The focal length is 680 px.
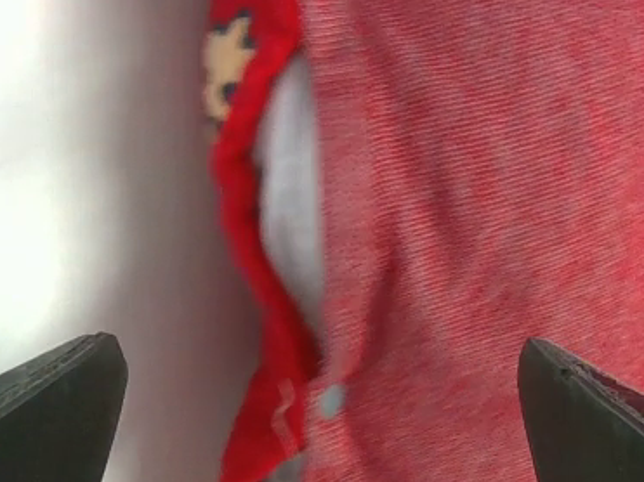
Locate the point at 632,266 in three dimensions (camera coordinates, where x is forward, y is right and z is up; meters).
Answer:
(0.232, 0.106, -0.009)

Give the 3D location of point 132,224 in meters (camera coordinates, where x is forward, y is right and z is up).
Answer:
(0.244, -0.068, 0.006)

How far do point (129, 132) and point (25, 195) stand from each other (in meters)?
0.045

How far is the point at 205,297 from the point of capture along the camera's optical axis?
27.5 cm

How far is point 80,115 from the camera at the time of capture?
22.4cm

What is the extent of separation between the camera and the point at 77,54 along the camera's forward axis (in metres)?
0.222

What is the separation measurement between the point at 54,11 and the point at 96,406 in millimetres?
136

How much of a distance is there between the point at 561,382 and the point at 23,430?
9.1 centimetres

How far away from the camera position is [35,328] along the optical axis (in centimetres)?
21.5

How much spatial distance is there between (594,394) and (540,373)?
0.093 ft

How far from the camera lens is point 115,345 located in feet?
0.493

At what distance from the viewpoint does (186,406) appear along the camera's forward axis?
0.269m

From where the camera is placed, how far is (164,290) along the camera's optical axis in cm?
25.6

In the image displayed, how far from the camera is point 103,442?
0.461 feet

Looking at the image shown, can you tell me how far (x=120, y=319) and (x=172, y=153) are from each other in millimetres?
64

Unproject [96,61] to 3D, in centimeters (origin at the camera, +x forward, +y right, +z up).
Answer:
(22.8, -7.5, 5.9)

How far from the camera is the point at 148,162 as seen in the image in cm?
24.8
